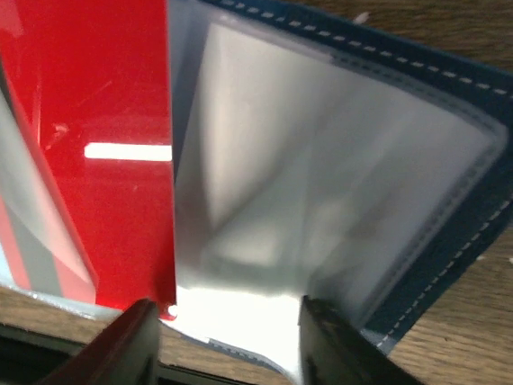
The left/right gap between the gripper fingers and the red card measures 1.1 in left.
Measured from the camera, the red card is 2.6 in away.
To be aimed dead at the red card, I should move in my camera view up.
